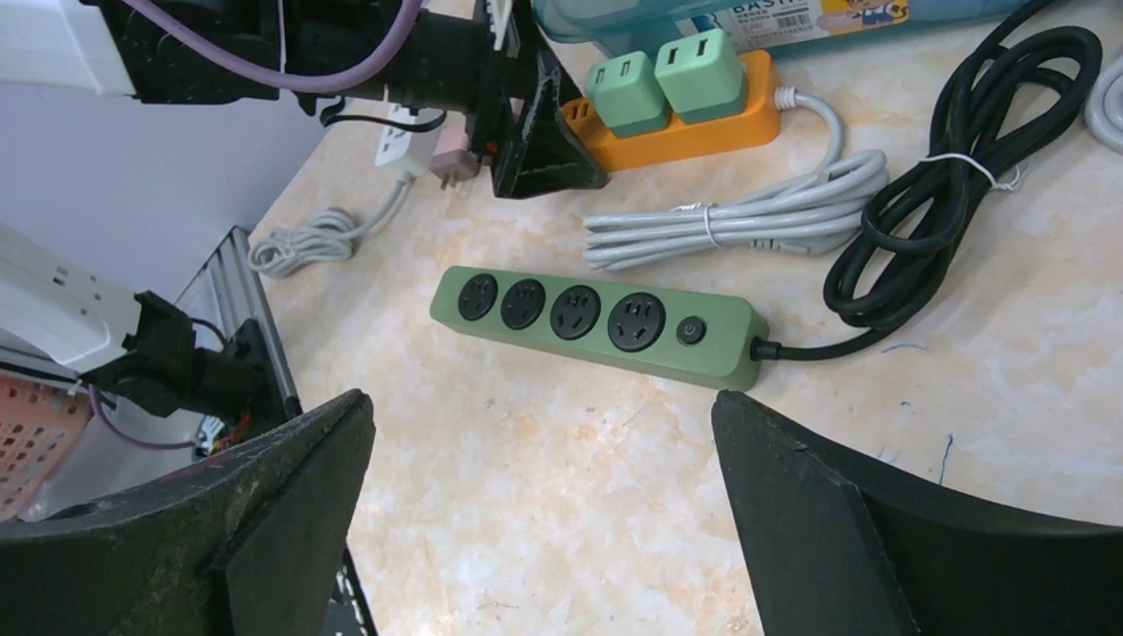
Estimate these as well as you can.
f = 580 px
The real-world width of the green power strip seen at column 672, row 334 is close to five centimetres.
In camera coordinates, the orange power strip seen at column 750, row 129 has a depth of thirty-five centimetres.
